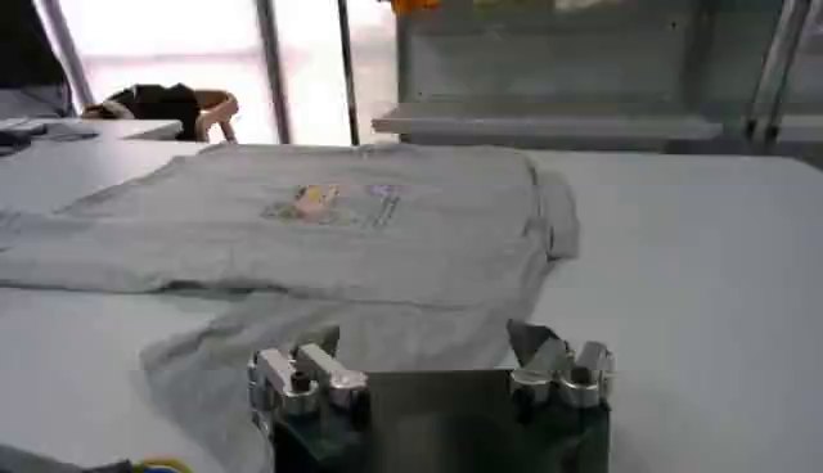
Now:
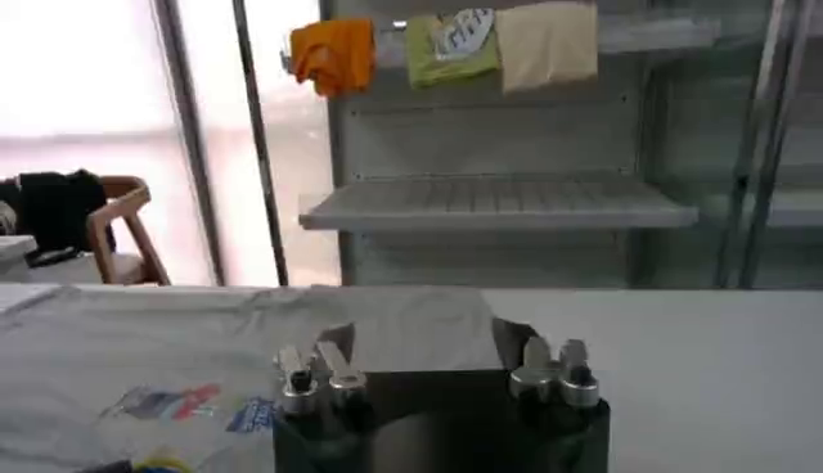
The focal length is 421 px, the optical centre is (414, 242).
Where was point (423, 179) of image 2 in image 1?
[478, 97]
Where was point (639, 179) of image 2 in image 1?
[679, 102]
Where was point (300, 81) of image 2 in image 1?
[379, 1]
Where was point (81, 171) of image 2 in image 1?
[180, 85]
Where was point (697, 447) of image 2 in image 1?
[634, 203]
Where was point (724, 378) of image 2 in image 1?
[667, 184]
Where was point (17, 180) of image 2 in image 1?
[133, 89]
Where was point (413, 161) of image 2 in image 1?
[470, 80]
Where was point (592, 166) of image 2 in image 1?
[636, 89]
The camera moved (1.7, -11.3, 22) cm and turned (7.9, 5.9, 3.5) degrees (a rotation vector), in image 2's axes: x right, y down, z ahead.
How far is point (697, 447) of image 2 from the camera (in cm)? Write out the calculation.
Match in image 1: (634, 203)
Lens distortion: small
With the camera's turn undone = (634, 203) rotated by (-7.9, -5.9, -3.5) degrees = (580, 250)
Disparity in y = 250 - 447 = -197 px
Pixels from centre = 250 - 242 = 8 px
Depth = (focal length × move down - pixels from centre × move ahead) / disparity = (421 × (-11.3) - 8 × 22) / (-197) = (-4757.3 - 176) / (-197) = -4933.3 / (-197) = 25.0 cm
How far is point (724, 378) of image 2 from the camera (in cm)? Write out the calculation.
Match in image 1: (667, 184)
Lens distortion: small
With the camera's turn undone = (667, 184) rotated by (-7.9, -5.9, -3.5) degrees = (607, 231)
Disparity in y = 231 - 378 = -147 px
Pixels from centre = 231 - 242 = -11 px
Depth = (focal length × move down - pixels from centre × move ahead) / disparity = (421 × (-11.3) - (-11) × 22) / (-147) = (-4757.3 - (-242)) / (-147) = -4515.3 / (-147) = 30.7 cm
